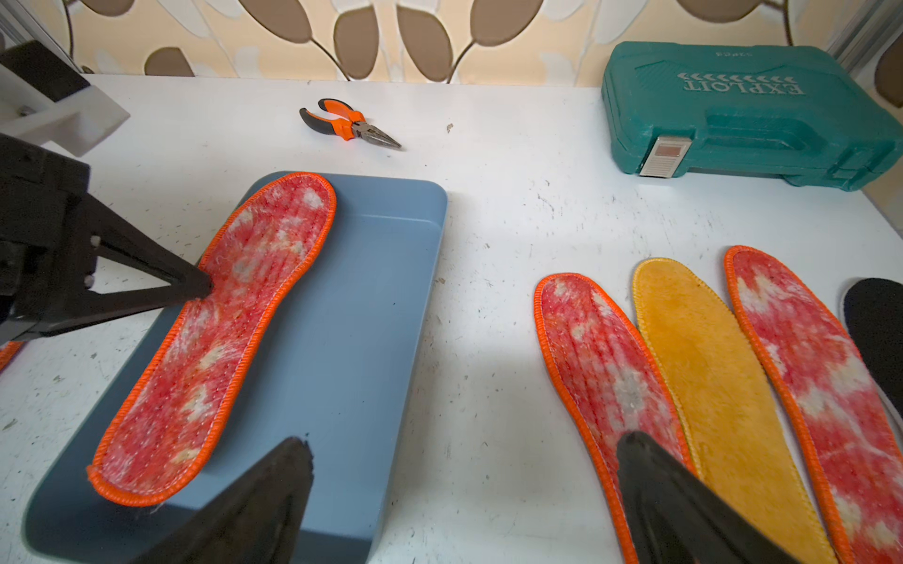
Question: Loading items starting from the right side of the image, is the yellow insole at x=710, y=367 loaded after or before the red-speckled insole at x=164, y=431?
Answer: before

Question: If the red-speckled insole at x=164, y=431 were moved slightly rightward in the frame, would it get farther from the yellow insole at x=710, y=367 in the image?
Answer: no

